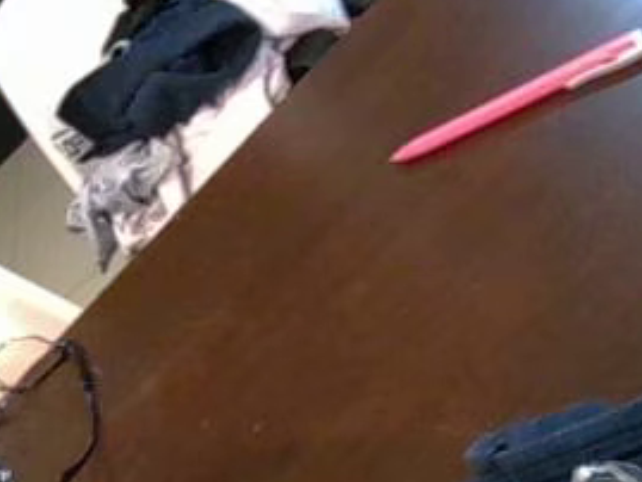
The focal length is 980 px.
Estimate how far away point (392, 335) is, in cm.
43.5
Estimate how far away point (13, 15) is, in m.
1.01
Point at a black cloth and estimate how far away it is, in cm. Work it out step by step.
Position in the image: (173, 70)
Edges: (89, 142), (238, 8)
Apparent size = √((238 - 89)² + (142 - 8)²) = 200 px
Physical size ≈ 19.0 cm
Distance = focal length × physical size / apparent size = 980 × 19.0 / 200 = 93.1 cm
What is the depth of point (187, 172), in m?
0.88
